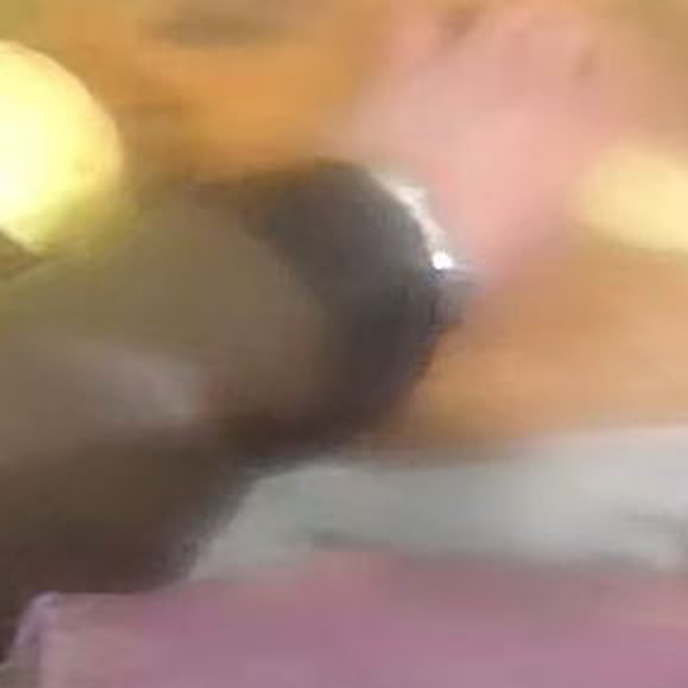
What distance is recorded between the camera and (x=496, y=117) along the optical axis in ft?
1.402

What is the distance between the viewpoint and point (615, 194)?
1.600 feet

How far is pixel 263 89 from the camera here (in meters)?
0.541

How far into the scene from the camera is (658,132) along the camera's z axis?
488 mm

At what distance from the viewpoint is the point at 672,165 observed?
0.487 meters

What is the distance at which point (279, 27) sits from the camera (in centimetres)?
53.5

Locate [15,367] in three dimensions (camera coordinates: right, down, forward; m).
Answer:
(-0.075, 0.005, 0.322)

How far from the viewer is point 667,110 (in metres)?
0.488

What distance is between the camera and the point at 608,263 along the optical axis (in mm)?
488

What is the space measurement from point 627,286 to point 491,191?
85 millimetres

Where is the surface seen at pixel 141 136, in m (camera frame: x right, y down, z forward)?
(-0.078, -0.081, 0.541)

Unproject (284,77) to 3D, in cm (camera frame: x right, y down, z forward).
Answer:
(-2.3, -10.6, 54.0)

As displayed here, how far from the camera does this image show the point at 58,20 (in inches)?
20.33
